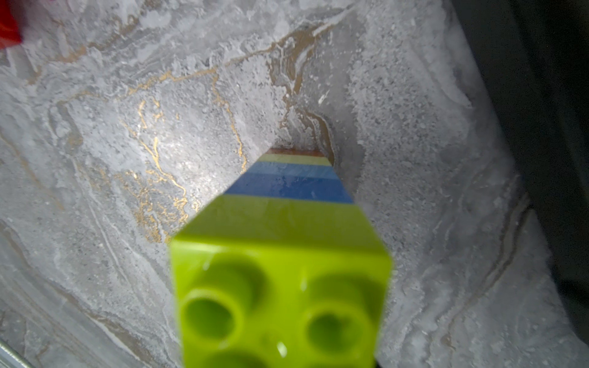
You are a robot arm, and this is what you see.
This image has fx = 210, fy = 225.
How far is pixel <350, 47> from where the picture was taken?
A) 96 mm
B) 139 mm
A
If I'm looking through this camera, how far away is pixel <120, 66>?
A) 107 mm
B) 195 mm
A
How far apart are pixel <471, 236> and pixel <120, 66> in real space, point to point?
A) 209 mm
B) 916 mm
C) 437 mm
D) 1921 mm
A
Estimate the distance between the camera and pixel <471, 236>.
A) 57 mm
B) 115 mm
B
